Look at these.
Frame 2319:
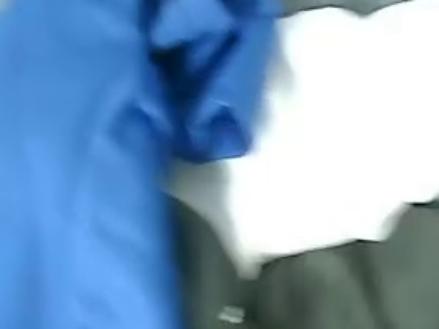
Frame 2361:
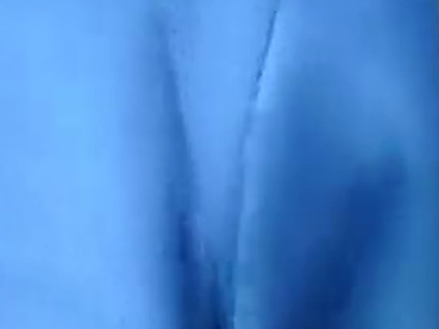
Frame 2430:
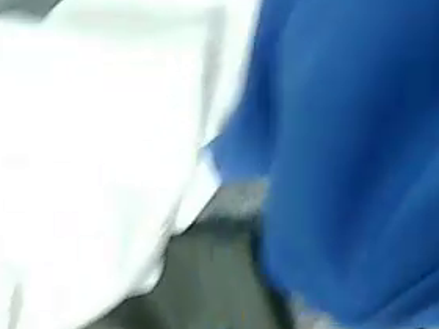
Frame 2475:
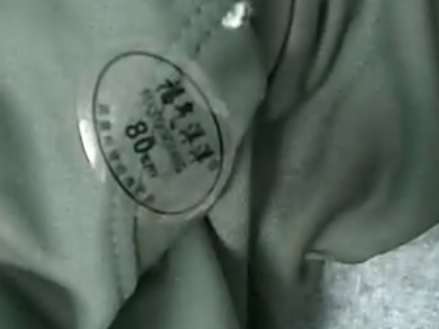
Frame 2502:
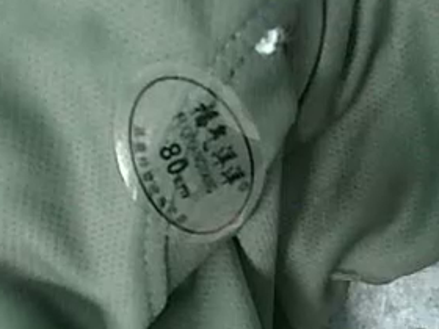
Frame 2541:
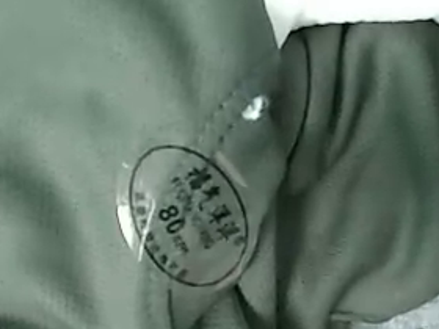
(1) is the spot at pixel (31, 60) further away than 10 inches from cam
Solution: No.
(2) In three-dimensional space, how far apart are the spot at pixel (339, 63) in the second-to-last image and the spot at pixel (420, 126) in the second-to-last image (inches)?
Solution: ~0.9 inches.
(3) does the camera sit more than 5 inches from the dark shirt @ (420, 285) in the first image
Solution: Yes.
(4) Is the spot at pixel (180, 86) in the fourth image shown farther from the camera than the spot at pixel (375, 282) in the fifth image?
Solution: No.
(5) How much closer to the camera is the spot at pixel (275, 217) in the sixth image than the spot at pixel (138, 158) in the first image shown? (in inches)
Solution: 2.3 inches.
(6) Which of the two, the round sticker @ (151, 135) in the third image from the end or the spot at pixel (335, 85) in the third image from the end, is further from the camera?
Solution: The spot at pixel (335, 85) in the third image from the end.
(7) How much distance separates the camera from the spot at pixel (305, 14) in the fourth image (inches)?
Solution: ~5.9 inches.
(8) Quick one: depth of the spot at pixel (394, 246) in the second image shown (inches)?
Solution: ~4.4 inches.
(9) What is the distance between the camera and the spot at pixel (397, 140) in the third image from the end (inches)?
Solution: ~6.2 inches.
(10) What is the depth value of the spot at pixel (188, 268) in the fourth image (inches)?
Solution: ~5.9 inches.
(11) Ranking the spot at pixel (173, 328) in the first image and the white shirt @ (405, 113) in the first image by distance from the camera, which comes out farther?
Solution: The white shirt @ (405, 113) in the first image.
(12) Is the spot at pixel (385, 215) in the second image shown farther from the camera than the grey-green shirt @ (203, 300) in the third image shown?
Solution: No.
